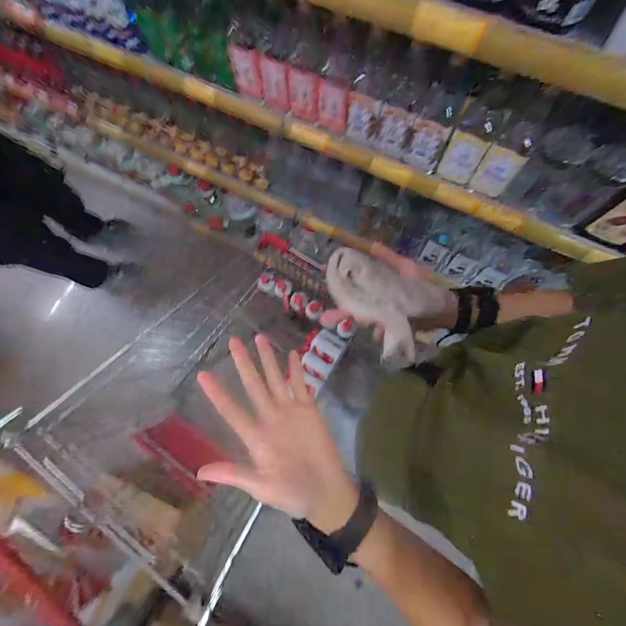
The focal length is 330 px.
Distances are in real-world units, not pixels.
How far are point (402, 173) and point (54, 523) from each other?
1262 millimetres

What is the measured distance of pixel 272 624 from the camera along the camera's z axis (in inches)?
20.57

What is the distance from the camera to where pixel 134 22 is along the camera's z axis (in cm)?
71.6

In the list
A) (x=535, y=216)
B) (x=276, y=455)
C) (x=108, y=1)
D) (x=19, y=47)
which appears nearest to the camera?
(x=276, y=455)

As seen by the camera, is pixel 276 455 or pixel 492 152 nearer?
pixel 276 455

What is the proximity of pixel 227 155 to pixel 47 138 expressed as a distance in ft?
3.485

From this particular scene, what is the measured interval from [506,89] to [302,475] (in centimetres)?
56.9

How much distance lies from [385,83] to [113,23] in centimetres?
67.4

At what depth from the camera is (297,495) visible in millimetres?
306

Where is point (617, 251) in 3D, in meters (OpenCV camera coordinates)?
(0.538, -0.109, 0.578)

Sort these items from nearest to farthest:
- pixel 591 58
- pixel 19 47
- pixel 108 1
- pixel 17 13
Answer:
pixel 591 58 → pixel 108 1 → pixel 17 13 → pixel 19 47

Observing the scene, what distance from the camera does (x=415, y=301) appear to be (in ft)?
1.308

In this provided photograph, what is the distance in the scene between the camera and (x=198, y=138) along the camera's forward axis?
1.037 meters

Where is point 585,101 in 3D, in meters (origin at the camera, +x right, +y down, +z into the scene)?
(0.351, -0.273, 0.423)

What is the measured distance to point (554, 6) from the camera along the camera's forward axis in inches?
14.18

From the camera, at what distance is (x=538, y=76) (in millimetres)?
423

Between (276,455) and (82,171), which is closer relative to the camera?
(276,455)

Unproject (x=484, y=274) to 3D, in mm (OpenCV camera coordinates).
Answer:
(464, -105, 885)

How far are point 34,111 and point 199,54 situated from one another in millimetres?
1196

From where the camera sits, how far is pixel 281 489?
29.9 centimetres

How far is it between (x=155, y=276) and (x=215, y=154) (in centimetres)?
96.9

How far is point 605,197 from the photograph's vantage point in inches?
20.62

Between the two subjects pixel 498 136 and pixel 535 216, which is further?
pixel 535 216
